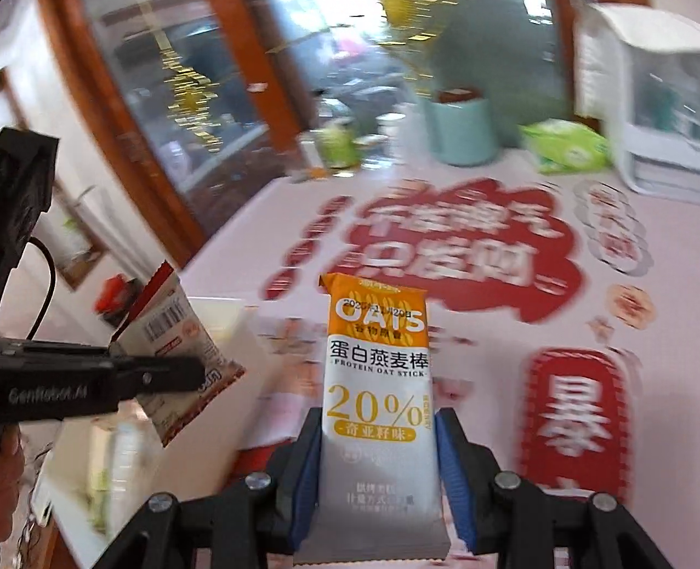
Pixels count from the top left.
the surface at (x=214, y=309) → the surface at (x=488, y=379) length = 28cm
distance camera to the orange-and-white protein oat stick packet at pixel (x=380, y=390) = 12cm
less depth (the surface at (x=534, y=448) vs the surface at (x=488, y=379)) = The surface at (x=534, y=448)
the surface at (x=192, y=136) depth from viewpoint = 92cm
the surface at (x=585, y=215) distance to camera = 36cm
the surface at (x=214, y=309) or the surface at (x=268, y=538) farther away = The surface at (x=214, y=309)
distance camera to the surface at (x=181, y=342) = 17cm
